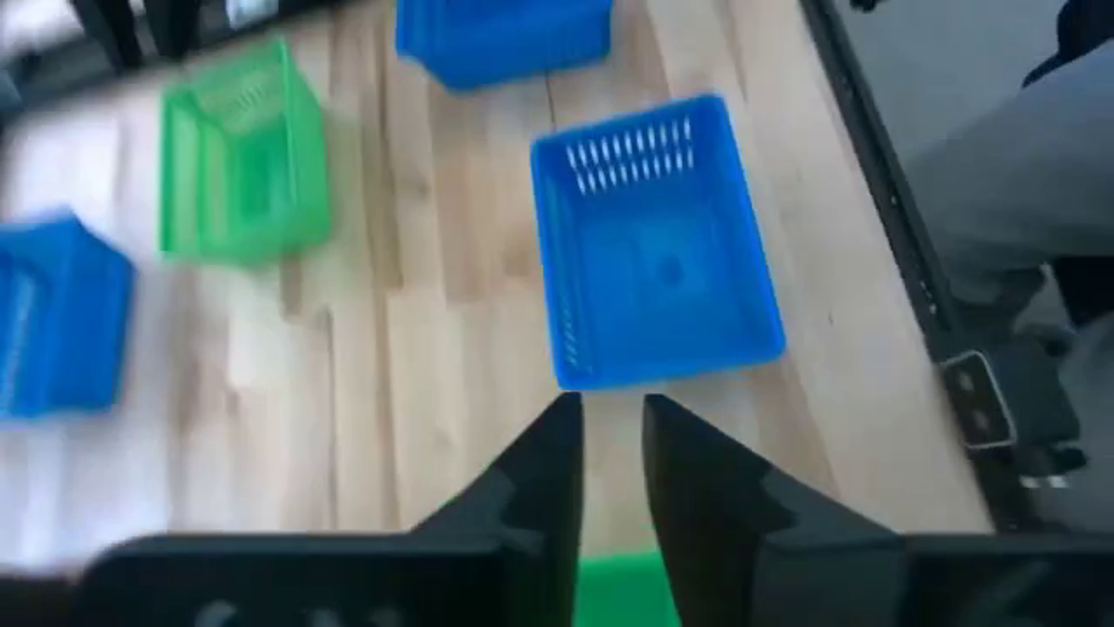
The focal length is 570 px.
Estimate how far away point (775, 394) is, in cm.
31.5
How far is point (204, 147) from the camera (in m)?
0.447
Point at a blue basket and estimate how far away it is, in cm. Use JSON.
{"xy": [484, 42], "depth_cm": 37.5}
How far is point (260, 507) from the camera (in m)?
0.373
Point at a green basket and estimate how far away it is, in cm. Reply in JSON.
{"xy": [246, 173], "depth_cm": 45.9}
